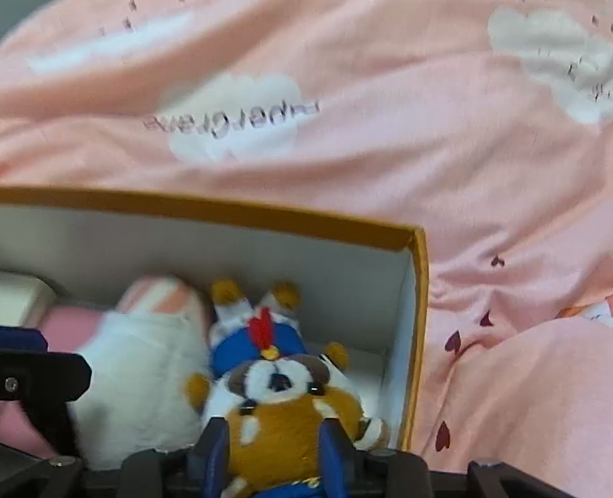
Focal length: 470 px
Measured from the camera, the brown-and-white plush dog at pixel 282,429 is 17.0 cm away.
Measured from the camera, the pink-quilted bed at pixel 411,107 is 36.1 cm away.
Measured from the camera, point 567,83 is 41.2 cm away.
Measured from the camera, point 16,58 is 58.0 cm away.
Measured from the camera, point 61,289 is 29.9 cm away.
